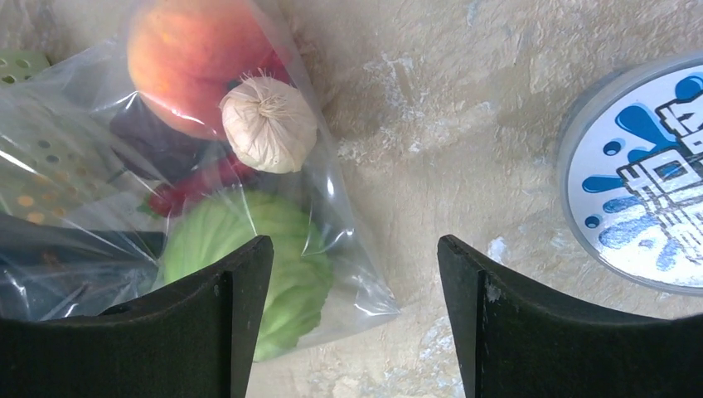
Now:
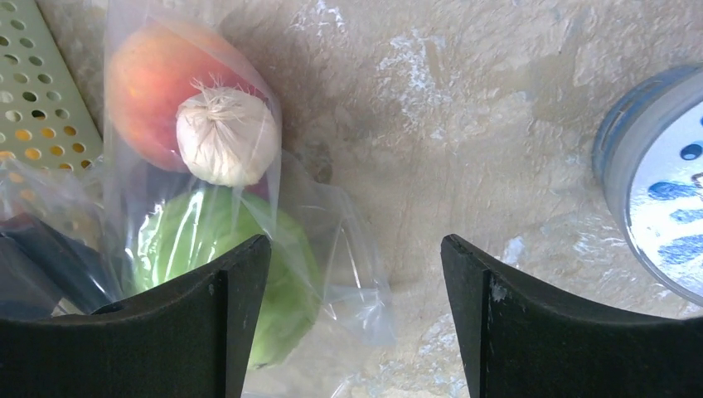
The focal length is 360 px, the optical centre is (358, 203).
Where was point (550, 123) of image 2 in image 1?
[514, 128]
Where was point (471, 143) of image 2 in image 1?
[445, 153]
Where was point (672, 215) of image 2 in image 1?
[605, 205]
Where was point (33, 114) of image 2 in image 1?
[48, 159]
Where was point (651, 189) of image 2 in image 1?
[584, 183]
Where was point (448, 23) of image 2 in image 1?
[413, 46]
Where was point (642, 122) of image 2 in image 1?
[574, 124]
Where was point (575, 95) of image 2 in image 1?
[534, 101]
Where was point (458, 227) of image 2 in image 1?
[443, 233]
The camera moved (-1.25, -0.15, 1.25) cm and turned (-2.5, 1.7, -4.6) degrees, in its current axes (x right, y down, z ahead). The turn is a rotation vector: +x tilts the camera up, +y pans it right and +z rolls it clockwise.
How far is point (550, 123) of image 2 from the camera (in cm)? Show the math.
Same point in image 1: (514, 128)
Lens distortion: small
With the camera's turn undone = (514, 128) rotated by (2.5, -1.7, 4.6) degrees = (509, 125)
Parallax in x = 509 - 550 = -41 px
Pixels from centre = 509 - 358 = 151 px
Depth = (focal length * move right - pixels from centre * move ahead) / parallax = (360 * (-1.25) - 151 * 1.25) / (-41) = (-450 - 188.75) / (-41) = -638.75 / (-41) = 15.6 cm
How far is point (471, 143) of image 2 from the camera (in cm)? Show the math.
Same point in image 1: (445, 153)
Lens distortion: small
With the camera's turn undone = (445, 153) rotated by (2.5, -1.7, 4.6) degrees = (439, 144)
Parallax in x = 439 - 471 = -32 px
Pixels from centre = 439 - 358 = 81 px
Depth = (focal length * move right - pixels from centre * move ahead) / parallax = (360 * (-1.25) - 81 * 1.25) / (-32) = (-450 - 101.25) / (-32) = -551.25 / (-32) = 17.2 cm
